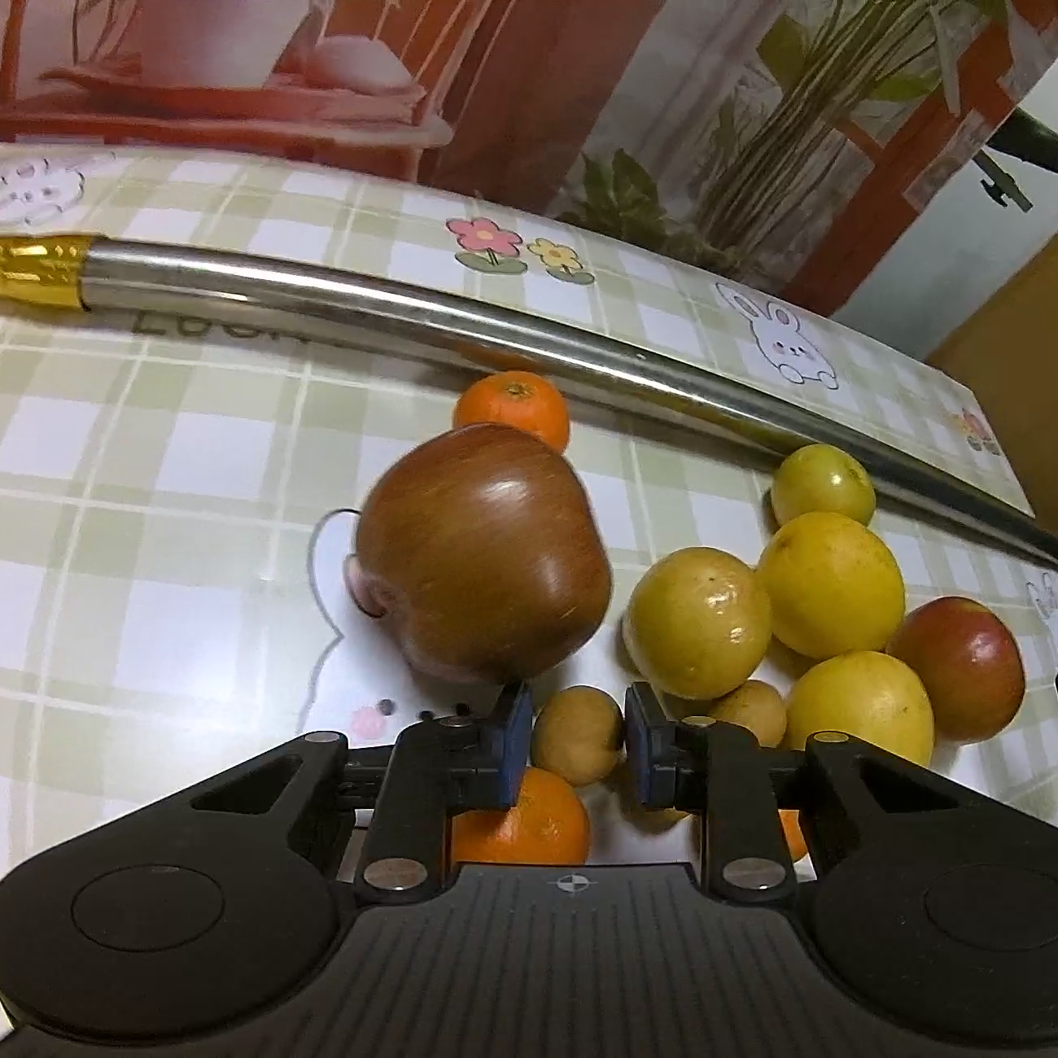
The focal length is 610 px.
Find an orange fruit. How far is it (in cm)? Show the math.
Position in the image: (515, 398)
Edges: (464, 393), (568, 418)
Size in the image = sqrt((568 - 464)**2 + (418 - 393)**2) = 107 px
True size ~ 3.6 cm
Distance from the camera = focal length * true size / size in the image = 610 * 3.6 / 107 = 20.5 cm
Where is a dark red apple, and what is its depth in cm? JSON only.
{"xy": [954, 640], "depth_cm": 21.6}
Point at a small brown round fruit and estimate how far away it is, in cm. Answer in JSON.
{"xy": [755, 703], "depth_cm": 18.4}
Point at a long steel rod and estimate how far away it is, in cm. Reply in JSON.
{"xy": [312, 303], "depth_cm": 18.9}
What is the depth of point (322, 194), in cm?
25.4
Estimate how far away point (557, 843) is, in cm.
13.0
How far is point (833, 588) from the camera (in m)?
0.198
